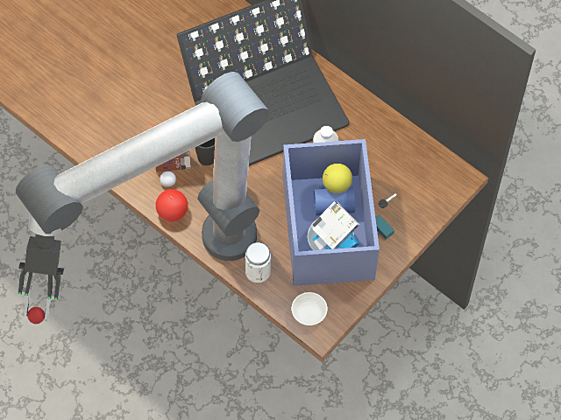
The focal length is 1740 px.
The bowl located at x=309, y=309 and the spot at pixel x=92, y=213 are 1.28 m apart.
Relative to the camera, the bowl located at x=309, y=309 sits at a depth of 4.21 m.
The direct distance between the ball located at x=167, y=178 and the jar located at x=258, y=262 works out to 0.36 m.
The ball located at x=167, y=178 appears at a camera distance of 4.33 m.
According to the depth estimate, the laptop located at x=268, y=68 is 4.50 m from the camera.
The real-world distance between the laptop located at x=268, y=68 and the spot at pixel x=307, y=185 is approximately 0.34 m.
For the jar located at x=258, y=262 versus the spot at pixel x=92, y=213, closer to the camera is the jar located at x=258, y=262.
